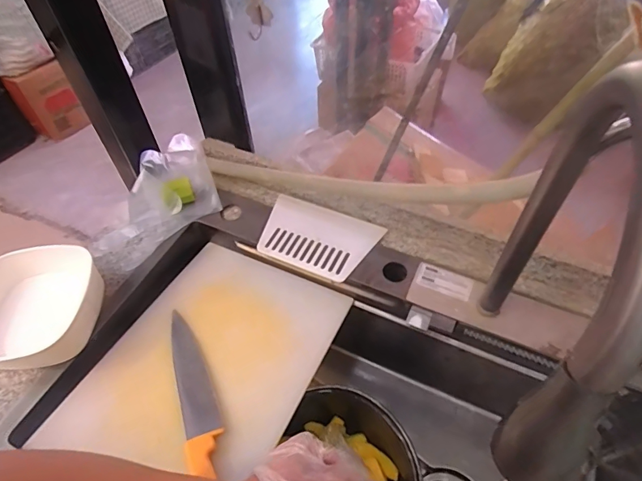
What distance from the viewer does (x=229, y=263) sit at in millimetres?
733

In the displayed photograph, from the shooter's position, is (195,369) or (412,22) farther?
(412,22)

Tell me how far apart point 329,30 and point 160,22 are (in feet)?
3.91

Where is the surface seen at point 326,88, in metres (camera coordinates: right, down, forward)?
(0.023, -0.643, 1.783)

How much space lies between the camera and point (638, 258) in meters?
0.19

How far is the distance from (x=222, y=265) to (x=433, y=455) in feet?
1.59

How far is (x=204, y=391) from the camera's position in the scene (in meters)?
0.55

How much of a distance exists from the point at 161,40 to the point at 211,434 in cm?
245.6

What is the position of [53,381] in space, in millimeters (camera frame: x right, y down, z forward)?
(-345, 182, 543)

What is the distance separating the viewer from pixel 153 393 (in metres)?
0.56

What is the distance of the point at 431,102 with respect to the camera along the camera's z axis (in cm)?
173.1

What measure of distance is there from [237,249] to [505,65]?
1.71m

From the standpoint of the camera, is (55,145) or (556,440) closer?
(556,440)

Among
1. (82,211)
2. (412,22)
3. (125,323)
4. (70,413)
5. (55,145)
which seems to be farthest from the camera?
(55,145)

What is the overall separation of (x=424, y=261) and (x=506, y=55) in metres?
1.60

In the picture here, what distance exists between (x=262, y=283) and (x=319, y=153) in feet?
2.29

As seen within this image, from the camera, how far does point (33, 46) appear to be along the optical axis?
1753 millimetres

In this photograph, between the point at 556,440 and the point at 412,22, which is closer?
the point at 556,440

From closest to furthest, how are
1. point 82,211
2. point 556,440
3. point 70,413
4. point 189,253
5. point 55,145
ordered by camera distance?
1. point 556,440
2. point 70,413
3. point 189,253
4. point 82,211
5. point 55,145

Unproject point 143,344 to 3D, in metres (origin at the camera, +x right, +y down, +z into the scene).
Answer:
(-0.253, 0.148, 0.601)

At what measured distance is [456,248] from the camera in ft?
2.07

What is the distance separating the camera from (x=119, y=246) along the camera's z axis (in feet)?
2.28

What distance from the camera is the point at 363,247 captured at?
65.1cm
